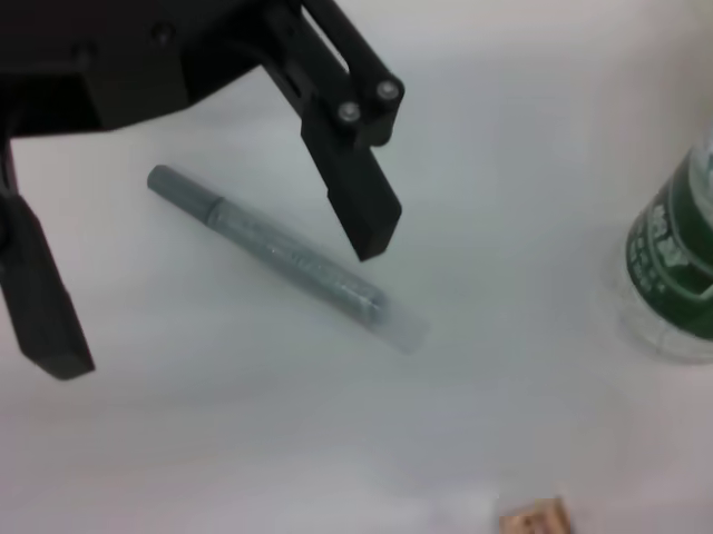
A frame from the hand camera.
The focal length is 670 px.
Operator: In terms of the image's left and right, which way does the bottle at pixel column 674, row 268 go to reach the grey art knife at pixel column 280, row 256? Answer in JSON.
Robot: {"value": "left"}
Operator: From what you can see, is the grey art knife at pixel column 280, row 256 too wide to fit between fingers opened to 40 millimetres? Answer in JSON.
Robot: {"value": false}
